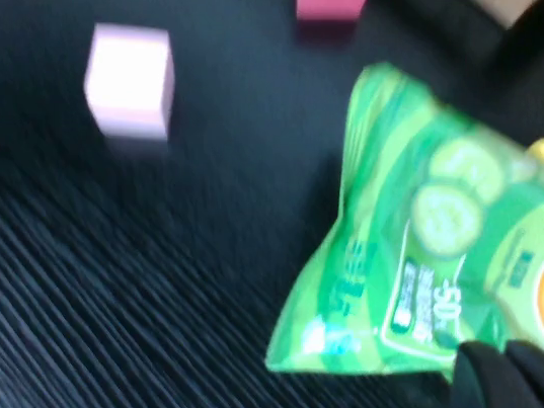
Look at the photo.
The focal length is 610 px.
Tell me the distance from the camera to the spot at (485, 214). Report lengths in centimetres. No need to be exact. Write numbers in words.
Answer: Twenty-five centimetres
Which object has the greater depth, the spot at (542, 360) or the spot at (7, 120)?
Answer: The spot at (7, 120)
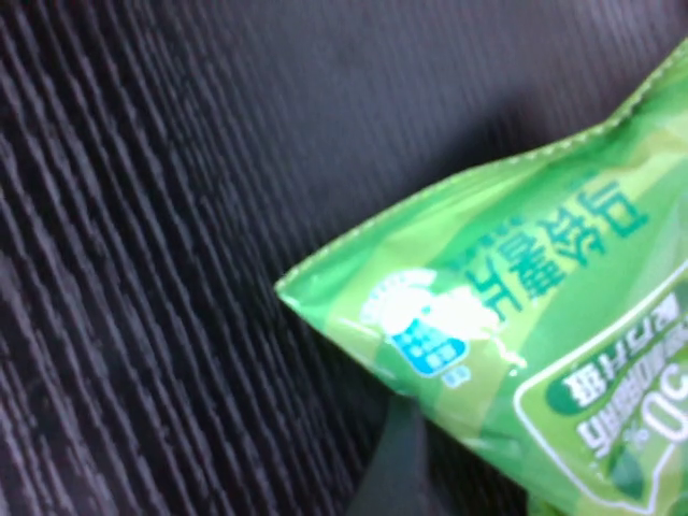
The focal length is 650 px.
Tell me the distance from the camera to the spot at (90, 294). Report lengths in centimetres. No need to be exact. Write numbers in words.
Answer: Fourteen centimetres
